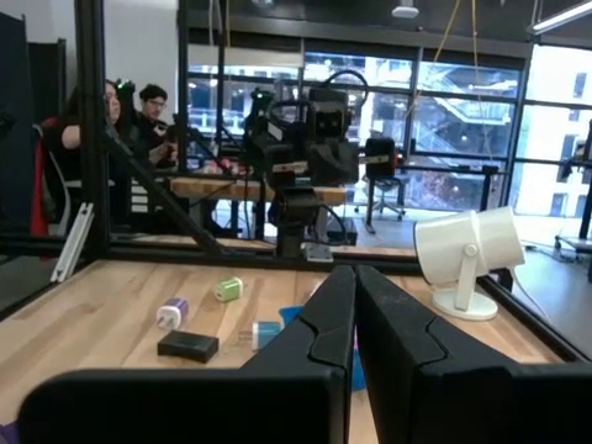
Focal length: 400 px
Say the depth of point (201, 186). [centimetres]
roughly 176.3 centimetres
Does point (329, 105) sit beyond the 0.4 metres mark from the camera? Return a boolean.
true
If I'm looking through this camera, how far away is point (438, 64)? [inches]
roughly 153.8 inches
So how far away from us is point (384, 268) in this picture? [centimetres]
roughly 77.9 centimetres
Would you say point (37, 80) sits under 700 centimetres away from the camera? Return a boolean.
true
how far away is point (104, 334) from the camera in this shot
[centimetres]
roughly 51.4 centimetres
